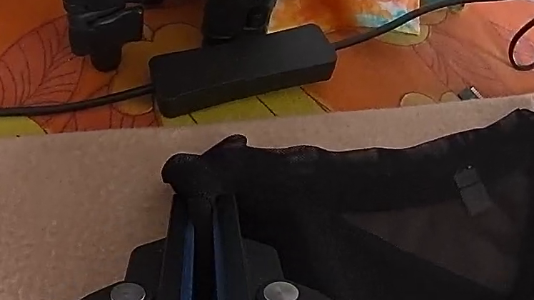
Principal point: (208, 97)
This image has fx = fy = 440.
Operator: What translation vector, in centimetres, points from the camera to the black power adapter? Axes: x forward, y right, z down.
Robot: (15.9, 1.5, -0.8)
